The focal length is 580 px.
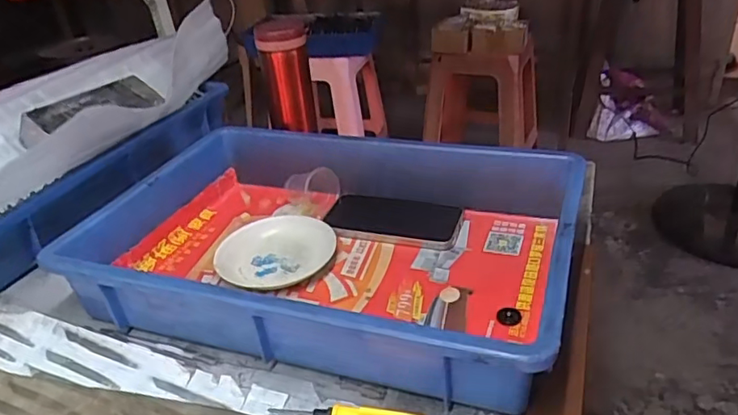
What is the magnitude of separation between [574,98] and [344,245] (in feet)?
5.284

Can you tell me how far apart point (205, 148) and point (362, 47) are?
3.906 feet

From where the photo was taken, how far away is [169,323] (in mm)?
495

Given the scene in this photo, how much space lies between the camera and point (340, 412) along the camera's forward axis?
40.8 centimetres

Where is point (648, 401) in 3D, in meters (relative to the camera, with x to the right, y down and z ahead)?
(0.543, 0.377, 1.105)

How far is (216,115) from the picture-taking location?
823 mm

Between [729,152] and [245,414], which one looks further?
[729,152]

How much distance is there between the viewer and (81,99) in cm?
64.8

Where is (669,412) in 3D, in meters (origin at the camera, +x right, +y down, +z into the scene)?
(0.572, 0.389, 1.081)

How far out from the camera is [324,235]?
0.585 metres

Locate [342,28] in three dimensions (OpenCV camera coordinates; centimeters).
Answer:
(-7.3, -50.1, 161.4)

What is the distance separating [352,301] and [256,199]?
229 millimetres

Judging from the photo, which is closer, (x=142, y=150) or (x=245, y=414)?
(x=245, y=414)

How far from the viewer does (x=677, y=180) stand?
1577 mm

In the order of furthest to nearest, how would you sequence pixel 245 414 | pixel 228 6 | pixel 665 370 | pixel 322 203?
pixel 228 6 > pixel 665 370 > pixel 322 203 > pixel 245 414

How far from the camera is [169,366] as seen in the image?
0.473 m

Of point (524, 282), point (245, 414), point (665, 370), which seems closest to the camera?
point (245, 414)

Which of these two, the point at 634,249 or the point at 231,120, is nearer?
the point at 634,249

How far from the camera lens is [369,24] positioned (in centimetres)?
167.5

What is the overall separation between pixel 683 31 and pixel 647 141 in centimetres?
33.7

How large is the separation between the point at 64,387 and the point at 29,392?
1.03 inches

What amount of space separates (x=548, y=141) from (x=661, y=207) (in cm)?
54.1

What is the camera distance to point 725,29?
5.658 ft
